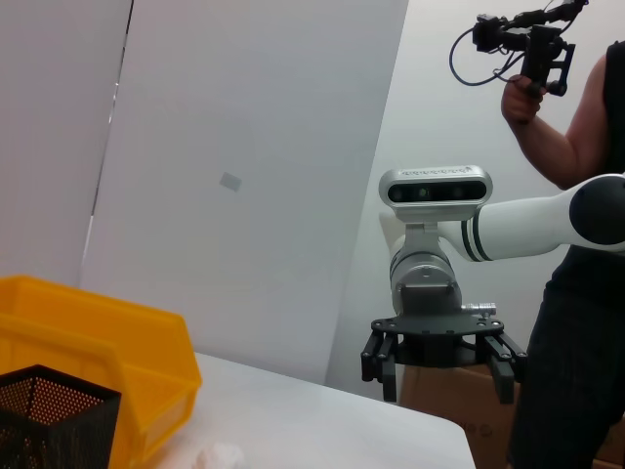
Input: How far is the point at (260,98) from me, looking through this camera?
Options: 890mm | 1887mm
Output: 890mm
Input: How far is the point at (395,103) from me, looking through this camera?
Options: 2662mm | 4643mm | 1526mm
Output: 2662mm
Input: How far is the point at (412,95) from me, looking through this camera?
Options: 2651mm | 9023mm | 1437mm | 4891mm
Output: 2651mm
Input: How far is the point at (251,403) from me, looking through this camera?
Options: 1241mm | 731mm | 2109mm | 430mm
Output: 731mm
